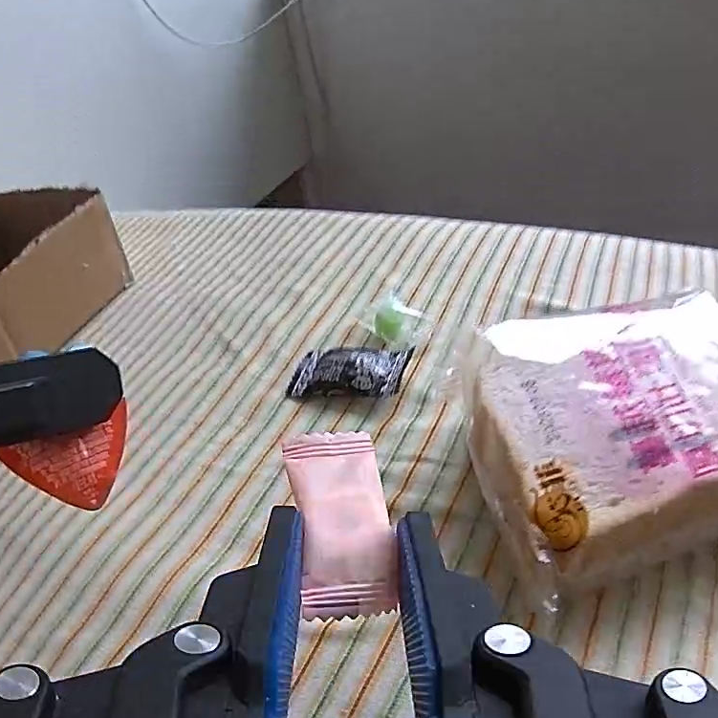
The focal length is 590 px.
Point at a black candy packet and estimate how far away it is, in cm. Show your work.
Position in the image: (341, 371)
Opposite edges: (293, 373), (403, 372)
Apparent size = √((403 - 293)² + (373 - 372)²) = 110 px
True size ≈ 4.8 cm
Depth = focal length · true size / apparent size = 590 · 4.8 / 110 = 25.7 cm
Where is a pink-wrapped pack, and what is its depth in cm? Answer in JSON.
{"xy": [628, 435], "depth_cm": 15.6}
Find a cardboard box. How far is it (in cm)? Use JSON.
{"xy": [44, 258], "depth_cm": 27.9}
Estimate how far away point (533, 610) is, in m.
0.157
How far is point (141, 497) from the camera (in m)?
0.215
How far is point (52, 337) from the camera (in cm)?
29.7
